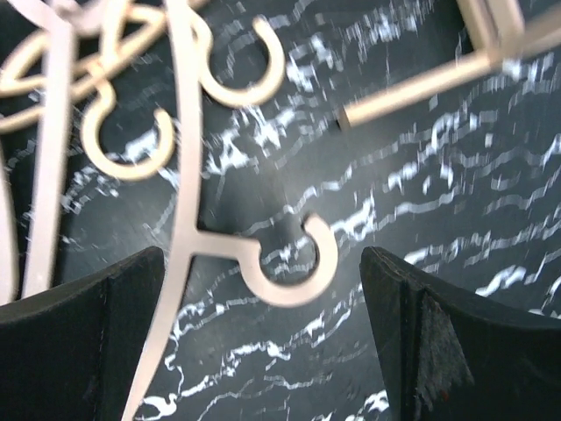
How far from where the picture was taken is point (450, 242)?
29.7 centimetres

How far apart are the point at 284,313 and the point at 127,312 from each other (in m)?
0.188

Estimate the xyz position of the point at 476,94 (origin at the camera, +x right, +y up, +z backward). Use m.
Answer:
(0.167, 0.102, -0.292)

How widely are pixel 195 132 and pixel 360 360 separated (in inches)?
9.08

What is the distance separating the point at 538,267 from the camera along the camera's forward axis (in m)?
0.307

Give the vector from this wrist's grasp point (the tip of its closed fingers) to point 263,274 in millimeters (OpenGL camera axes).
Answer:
(-6, -31, -123)

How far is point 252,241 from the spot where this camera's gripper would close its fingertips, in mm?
118

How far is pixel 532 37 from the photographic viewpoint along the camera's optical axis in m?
0.232

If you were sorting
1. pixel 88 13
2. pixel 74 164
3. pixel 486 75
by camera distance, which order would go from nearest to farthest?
pixel 88 13
pixel 74 164
pixel 486 75

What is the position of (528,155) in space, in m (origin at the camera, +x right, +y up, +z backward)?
(0.217, 0.051, -0.300)

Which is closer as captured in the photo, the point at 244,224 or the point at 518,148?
the point at 244,224

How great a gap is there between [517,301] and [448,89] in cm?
19.8

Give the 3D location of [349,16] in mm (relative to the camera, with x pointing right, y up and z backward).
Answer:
(55, 160, -277)

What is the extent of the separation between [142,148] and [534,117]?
1.090 ft

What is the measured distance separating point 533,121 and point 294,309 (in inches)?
10.38

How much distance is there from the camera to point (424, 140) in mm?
289

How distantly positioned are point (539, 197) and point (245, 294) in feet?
0.890

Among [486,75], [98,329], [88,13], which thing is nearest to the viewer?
[98,329]

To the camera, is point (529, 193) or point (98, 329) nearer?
point (98, 329)

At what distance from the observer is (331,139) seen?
0.281 meters

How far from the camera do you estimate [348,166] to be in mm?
284

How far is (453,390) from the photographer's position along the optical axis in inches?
2.93

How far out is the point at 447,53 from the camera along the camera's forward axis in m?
0.287

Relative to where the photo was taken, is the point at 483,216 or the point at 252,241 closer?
the point at 252,241

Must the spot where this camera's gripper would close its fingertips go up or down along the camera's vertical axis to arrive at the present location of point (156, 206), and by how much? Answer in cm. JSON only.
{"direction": "up", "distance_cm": 2.2}

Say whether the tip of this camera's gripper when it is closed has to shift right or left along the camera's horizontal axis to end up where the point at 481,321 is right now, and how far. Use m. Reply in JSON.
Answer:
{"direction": "right", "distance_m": 0.046}

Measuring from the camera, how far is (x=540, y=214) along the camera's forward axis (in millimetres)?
304
